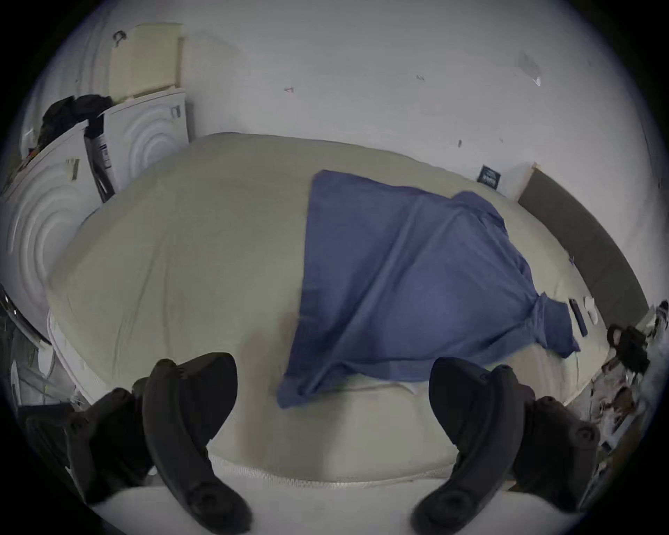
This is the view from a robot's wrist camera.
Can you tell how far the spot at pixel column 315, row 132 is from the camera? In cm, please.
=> 89.8
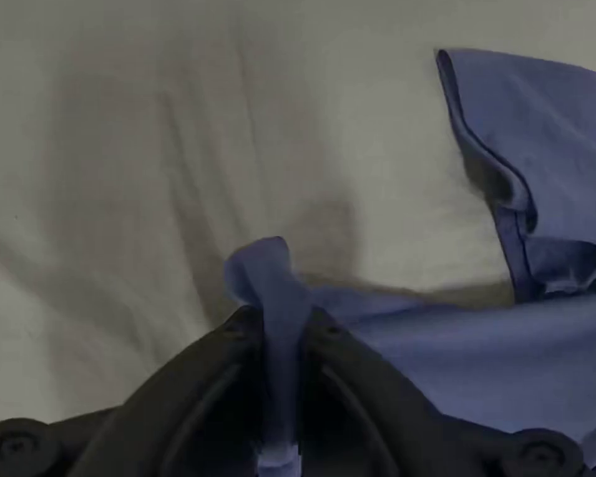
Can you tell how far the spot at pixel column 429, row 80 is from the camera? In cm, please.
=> 14.7
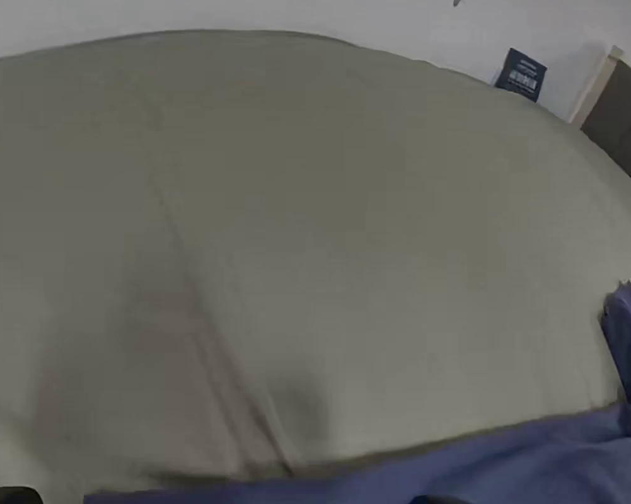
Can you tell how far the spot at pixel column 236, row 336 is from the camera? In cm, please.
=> 18.9
